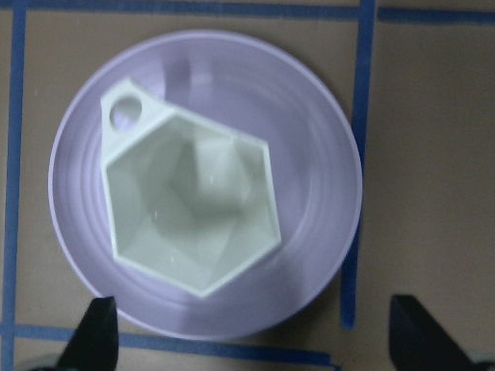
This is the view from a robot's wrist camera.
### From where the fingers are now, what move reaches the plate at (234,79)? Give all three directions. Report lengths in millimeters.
left by 4 millimeters, up by 84 millimeters, forward by 142 millimeters

